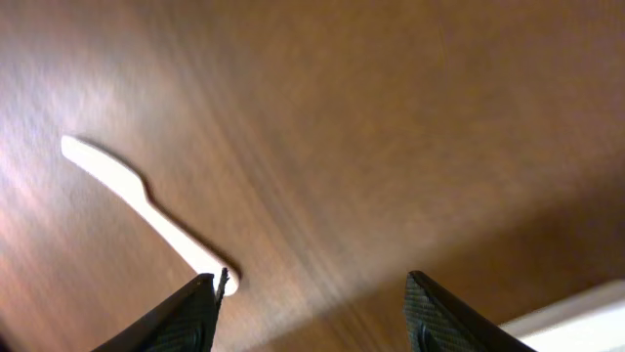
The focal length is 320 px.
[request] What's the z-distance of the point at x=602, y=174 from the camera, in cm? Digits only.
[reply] 17.6
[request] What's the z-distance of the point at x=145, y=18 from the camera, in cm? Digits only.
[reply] 21.4
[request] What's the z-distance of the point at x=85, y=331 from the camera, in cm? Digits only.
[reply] 28.2
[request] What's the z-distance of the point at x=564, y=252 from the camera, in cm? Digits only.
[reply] 18.8
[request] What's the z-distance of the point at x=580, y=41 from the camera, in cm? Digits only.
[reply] 16.7
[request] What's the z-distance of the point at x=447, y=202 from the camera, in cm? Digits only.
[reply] 19.7
